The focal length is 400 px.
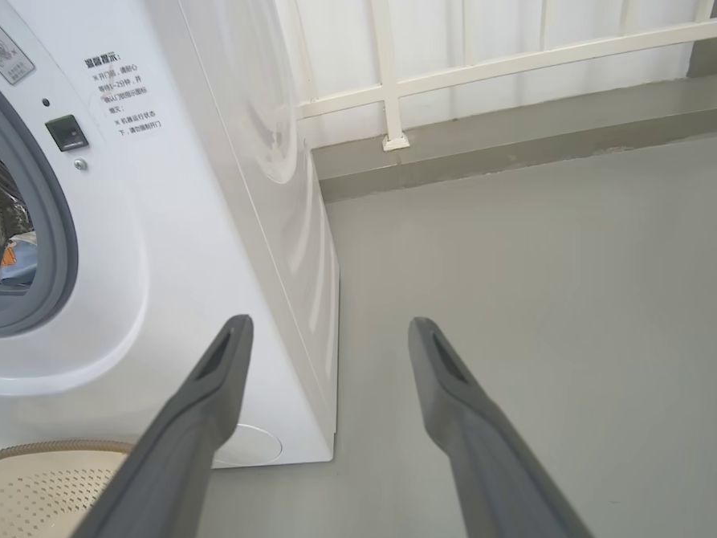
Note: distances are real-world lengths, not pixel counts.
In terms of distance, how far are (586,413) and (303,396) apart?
1.140 ft

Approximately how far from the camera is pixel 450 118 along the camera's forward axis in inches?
42.77

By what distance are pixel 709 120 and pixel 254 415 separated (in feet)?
3.724

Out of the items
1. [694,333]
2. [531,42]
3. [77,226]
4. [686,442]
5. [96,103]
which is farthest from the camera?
[531,42]

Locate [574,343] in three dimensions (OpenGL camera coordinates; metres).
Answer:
(0.302, -0.104, -0.576)

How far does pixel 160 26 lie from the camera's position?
7.99 inches

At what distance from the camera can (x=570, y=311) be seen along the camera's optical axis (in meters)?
0.619

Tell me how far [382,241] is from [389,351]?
0.301 meters

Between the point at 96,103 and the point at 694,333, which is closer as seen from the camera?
the point at 96,103

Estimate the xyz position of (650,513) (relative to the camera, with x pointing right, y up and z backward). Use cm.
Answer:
(29.1, -24.3, -40.6)

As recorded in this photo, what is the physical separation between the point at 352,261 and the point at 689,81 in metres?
0.985

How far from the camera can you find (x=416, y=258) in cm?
78.5

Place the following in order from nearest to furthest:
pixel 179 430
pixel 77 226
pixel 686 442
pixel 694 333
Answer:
pixel 179 430, pixel 77 226, pixel 686 442, pixel 694 333

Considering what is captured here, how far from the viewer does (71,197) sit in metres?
0.274

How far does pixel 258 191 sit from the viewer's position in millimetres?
327

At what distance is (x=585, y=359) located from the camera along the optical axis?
0.553 metres

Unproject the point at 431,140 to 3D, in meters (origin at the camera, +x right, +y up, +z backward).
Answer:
(0.191, 0.335, -1.033)

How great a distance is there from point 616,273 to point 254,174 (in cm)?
60.8

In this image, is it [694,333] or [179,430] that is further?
[694,333]

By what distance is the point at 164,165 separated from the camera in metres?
0.243

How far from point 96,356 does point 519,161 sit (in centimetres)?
93.9

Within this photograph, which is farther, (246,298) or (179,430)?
(246,298)

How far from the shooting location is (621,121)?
917 millimetres
